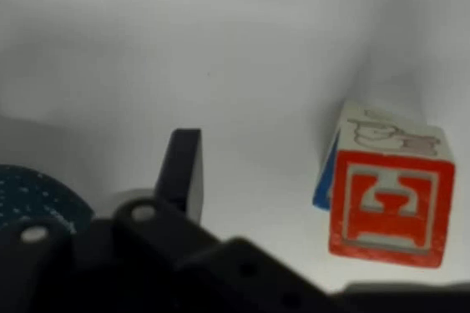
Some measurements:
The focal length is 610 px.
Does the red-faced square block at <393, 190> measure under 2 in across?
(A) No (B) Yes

(B) Yes

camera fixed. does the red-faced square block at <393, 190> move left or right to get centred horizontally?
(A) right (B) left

(B) left

